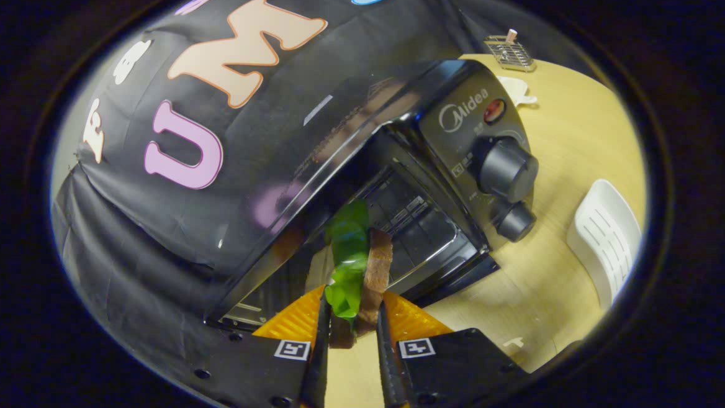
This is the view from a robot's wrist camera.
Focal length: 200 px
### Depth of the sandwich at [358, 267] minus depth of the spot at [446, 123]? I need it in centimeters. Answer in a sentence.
Measured from the camera, the sandwich at [358, 267] sits behind the spot at [446, 123] by 4.0 cm.

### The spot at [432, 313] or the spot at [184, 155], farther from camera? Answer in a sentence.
Of the two, the spot at [432, 313] and the spot at [184, 155], the farther is the spot at [184, 155].

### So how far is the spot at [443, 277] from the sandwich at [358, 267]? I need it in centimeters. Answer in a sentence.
The spot at [443, 277] and the sandwich at [358, 267] sit about 11.4 cm from each other.

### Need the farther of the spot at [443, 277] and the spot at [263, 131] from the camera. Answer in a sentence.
Of the spot at [443, 277] and the spot at [263, 131], the camera is farther from the spot at [263, 131].

